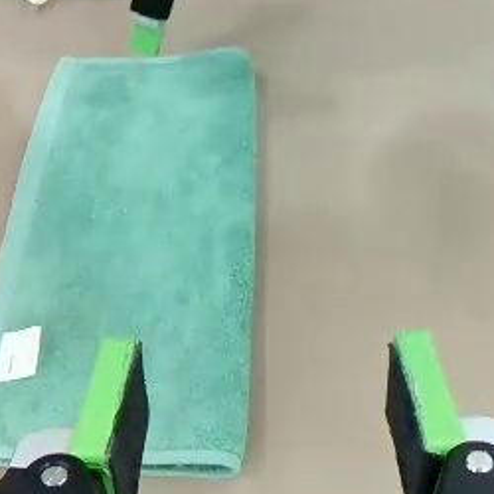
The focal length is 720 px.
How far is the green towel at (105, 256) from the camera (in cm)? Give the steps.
Physical span: about 17.5 cm
Edges: (0, 251), (253, 264)
Apparent span = sqrt((253 - 0)^2 + (264 - 251)^2) = 253 px
Distance from the camera = focal length * physical span / apparent span = 720 * 17.5 / 253 = 49.8 cm
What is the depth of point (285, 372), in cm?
42.8
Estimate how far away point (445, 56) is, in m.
0.639
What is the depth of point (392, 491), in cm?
37.9
